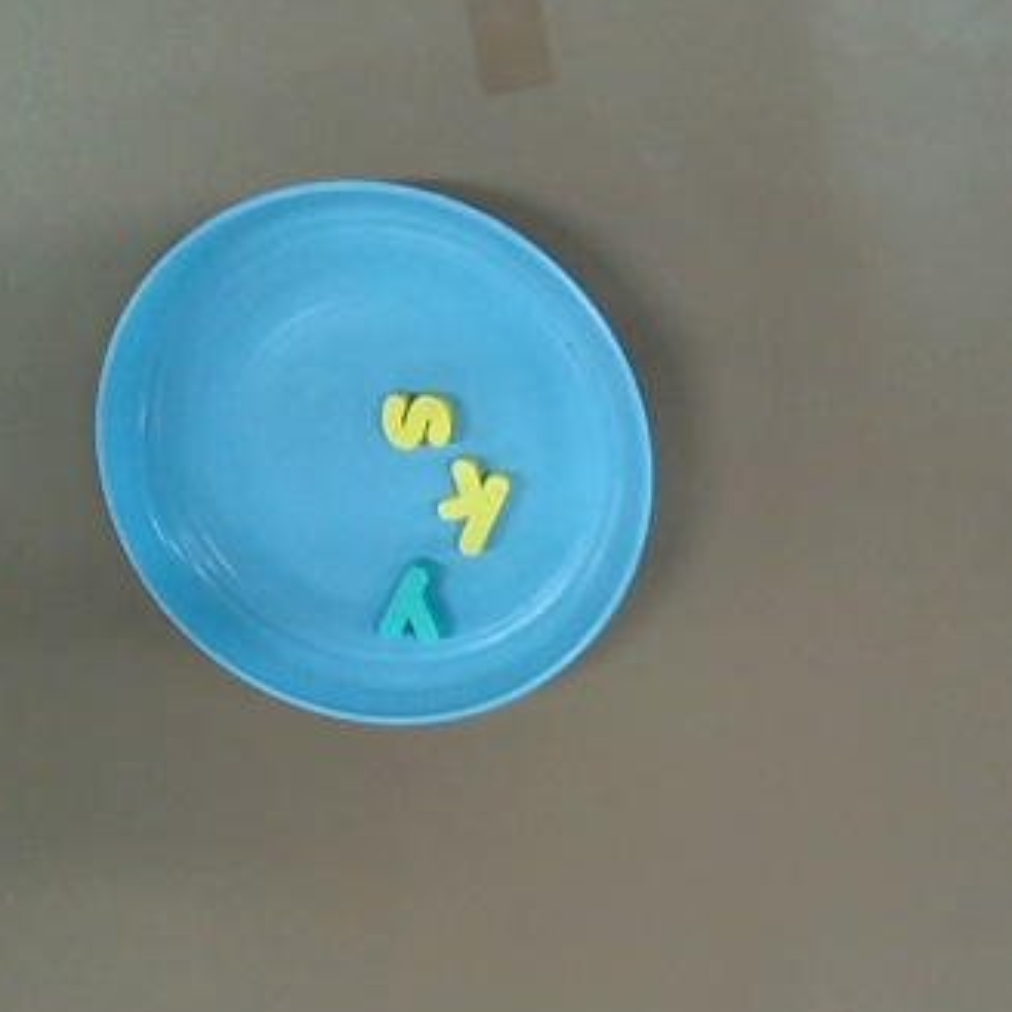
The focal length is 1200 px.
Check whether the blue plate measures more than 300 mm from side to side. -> nope
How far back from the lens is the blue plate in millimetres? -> 452
